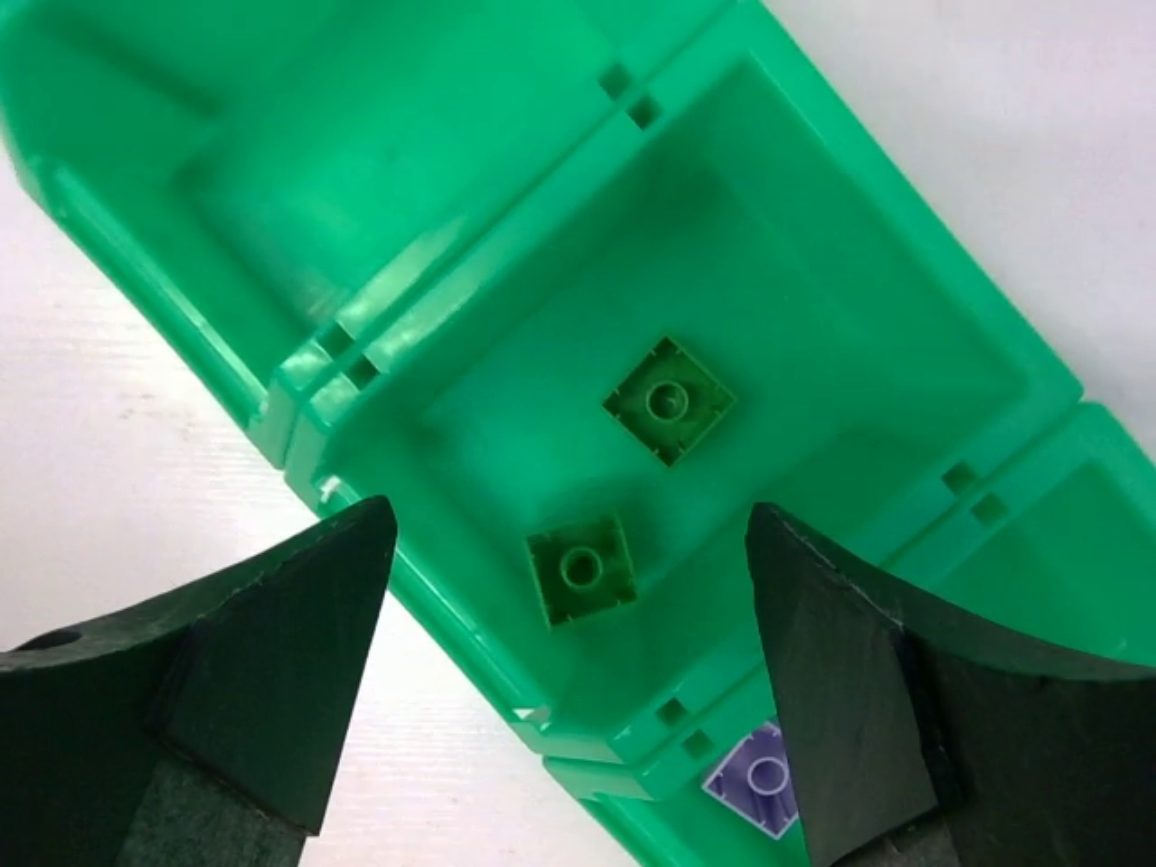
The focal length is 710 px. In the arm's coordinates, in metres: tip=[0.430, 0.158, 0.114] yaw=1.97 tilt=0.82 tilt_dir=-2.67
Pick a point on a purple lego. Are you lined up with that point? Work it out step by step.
Purple lego: at (768, 783)
Where the gripper would land if lowered straight down: (600, 469)
Offset right in the image ~ 0.055 m
Offset up in the image ~ -0.100 m
Image right, in the arm's axes = (cos(yaw), sin(yaw)) = (cos(1.97), sin(1.97)) = (-0.389, 0.921)
Image up, in the arm's axes = (-sin(yaw), cos(yaw)) = (-0.921, -0.389)
Move = offset right * image right + offset up * image up = 0.055 * (-0.389, 0.921) + (-0.100) * (-0.921, -0.389) = (0.071, 0.090) m
Goal = tip + move = (0.430, 0.158) + (0.071, 0.090) = (0.501, 0.248) m
Distance to move = sqrt(0.071**2 + 0.090**2) = 0.115 m
Lined up (within 0.02 m)? 0.115 >= 0.02, so no
